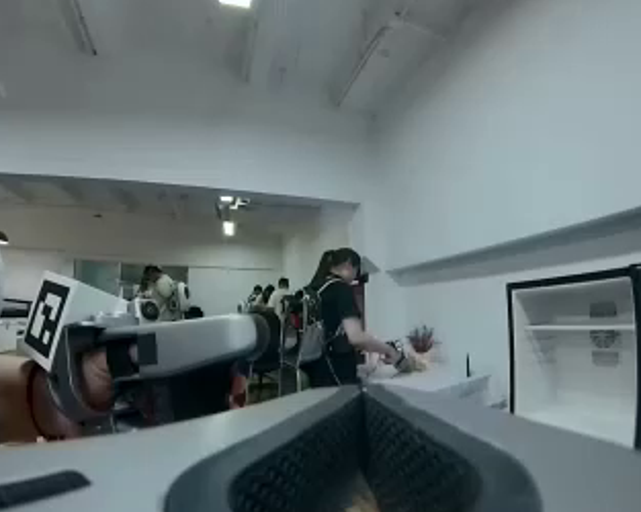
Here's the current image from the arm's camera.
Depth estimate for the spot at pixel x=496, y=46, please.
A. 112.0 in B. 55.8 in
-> B
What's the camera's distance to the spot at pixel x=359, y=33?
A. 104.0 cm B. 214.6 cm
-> B
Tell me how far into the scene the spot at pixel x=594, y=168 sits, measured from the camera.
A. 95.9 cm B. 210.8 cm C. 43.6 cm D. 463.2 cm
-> A
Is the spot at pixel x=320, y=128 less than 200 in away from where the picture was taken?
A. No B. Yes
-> B
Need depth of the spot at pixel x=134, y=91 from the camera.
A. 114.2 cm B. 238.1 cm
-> B
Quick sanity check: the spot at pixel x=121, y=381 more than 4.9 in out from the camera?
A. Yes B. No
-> A
